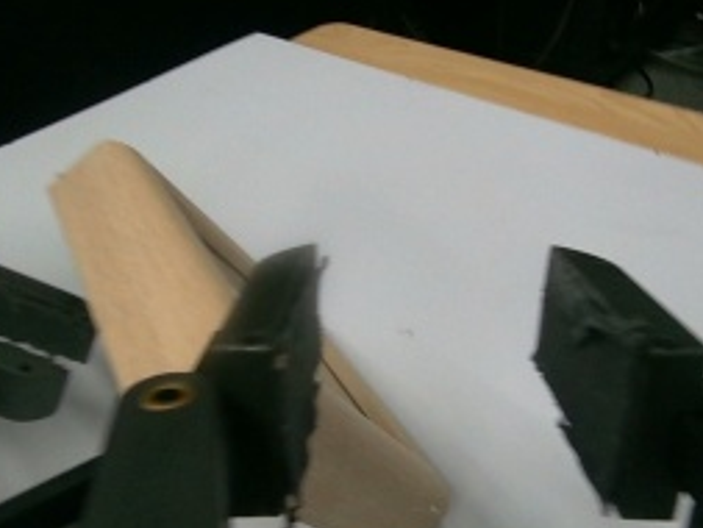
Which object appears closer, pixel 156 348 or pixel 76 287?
pixel 156 348

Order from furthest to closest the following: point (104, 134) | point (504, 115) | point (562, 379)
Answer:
point (104, 134)
point (504, 115)
point (562, 379)

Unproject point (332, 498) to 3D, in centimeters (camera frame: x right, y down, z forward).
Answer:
(-0.5, 6.2, 15.9)

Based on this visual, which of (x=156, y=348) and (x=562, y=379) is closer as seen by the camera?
(x=562, y=379)

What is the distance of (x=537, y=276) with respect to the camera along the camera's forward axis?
29.5 cm

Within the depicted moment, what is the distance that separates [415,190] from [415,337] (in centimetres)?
11.9

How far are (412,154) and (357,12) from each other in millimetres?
1099

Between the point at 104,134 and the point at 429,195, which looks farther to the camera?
the point at 104,134

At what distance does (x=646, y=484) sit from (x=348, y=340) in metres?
0.21

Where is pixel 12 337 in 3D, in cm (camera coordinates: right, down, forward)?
(-11.7, 2.5, 21.1)

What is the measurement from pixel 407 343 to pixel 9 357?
157 millimetres

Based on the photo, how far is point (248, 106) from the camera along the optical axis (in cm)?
47.9

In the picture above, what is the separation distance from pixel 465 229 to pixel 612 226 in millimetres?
77

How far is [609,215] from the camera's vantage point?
322 mm

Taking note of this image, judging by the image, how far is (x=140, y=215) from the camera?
0.532ft

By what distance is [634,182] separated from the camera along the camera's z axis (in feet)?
1.12

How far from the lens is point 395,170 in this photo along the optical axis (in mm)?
383

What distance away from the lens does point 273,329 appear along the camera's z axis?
0.08 meters

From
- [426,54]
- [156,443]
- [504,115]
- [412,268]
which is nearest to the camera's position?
[156,443]

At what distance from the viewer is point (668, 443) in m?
0.07

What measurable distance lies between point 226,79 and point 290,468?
19.37 inches

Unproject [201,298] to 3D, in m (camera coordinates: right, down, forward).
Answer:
(-0.033, 0.008, 0.134)

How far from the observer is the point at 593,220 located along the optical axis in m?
0.32
